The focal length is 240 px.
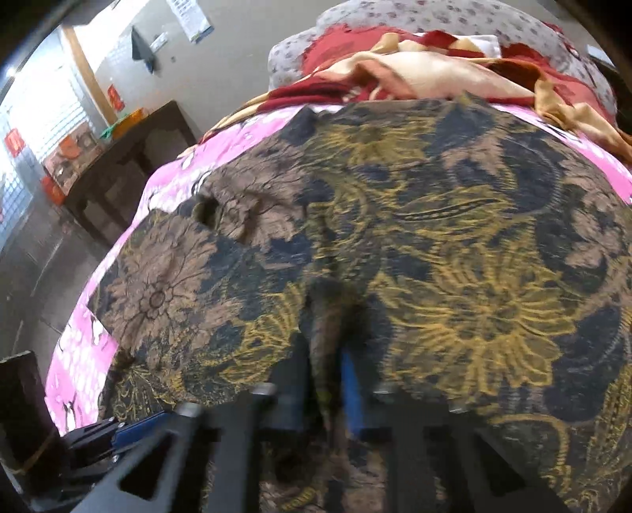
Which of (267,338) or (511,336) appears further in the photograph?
(267,338)

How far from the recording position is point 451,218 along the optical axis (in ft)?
0.381

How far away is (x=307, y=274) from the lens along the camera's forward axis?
150mm

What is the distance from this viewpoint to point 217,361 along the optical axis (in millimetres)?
137

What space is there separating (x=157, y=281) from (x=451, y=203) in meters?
0.227

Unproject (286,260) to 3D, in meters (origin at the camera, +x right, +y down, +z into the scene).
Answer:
(-0.021, -0.013, 0.162)

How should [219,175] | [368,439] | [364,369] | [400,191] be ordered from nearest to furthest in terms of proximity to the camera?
[368,439]
[364,369]
[400,191]
[219,175]

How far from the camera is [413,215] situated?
12.9 cm

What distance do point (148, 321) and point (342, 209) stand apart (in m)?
0.173

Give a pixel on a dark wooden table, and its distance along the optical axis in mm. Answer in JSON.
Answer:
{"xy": [130, 145], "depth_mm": 988}

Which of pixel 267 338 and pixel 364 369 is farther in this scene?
pixel 267 338

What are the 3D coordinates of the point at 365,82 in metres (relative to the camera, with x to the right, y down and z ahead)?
(0.052, -0.215, 0.196)

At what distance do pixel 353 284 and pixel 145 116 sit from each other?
2.066 metres

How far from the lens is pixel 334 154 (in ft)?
0.528

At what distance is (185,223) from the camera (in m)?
0.204

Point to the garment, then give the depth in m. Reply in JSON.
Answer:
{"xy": [434, 245], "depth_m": 0.118}

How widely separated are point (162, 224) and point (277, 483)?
251 mm

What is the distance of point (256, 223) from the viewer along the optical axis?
183 mm

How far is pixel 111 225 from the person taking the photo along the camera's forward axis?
1032 millimetres
